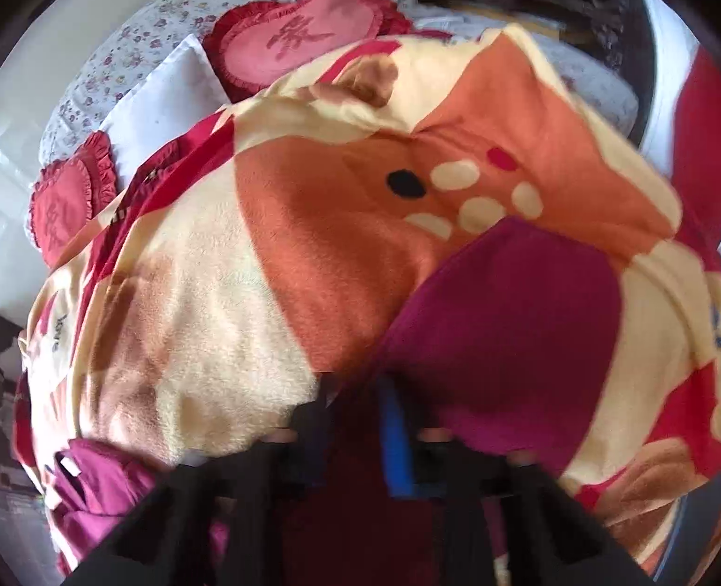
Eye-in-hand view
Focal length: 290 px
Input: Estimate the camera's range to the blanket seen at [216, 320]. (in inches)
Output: Approximately 5.2 inches.
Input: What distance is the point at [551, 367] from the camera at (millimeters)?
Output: Its depth is about 100 millimeters.
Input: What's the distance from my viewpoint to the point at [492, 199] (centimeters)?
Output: Depth: 18.8 centimeters.
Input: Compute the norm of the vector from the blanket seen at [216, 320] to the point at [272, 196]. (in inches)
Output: I get 2.8 inches.
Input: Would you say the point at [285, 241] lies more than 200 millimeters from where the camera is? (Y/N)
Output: N
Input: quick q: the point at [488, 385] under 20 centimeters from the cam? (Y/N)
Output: Y
